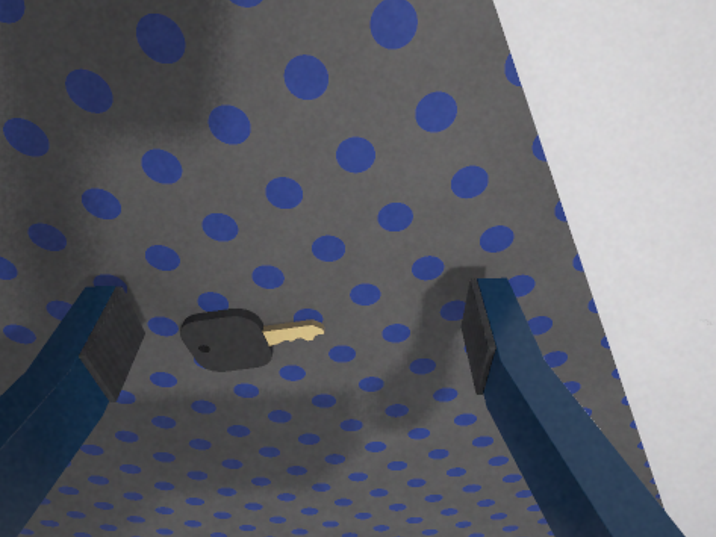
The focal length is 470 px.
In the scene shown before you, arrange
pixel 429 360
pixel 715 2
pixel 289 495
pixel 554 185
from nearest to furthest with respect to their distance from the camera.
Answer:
pixel 715 2 < pixel 554 185 < pixel 429 360 < pixel 289 495

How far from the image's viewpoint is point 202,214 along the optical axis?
0.129 meters

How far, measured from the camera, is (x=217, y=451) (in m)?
0.215

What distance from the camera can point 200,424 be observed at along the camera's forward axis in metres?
0.199

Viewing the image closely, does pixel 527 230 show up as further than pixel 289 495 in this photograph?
No

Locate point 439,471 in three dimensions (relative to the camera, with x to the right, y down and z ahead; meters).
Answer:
(0.041, 0.101, 0.232)

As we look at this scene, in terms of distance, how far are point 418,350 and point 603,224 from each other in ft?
0.241

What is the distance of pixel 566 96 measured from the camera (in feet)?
0.359

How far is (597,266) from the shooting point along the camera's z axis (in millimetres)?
145

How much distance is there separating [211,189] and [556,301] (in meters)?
0.113

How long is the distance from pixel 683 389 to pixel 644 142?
0.125m

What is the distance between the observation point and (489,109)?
0.362 ft

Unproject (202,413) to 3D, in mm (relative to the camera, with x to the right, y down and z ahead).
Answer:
(-65, 60, 194)

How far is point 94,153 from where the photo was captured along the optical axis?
0.382 feet

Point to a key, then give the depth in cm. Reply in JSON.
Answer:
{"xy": [239, 338], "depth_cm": 15.7}

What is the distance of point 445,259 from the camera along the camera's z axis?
0.462ft

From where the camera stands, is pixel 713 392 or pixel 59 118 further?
pixel 713 392

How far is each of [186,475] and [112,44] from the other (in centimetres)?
20.1
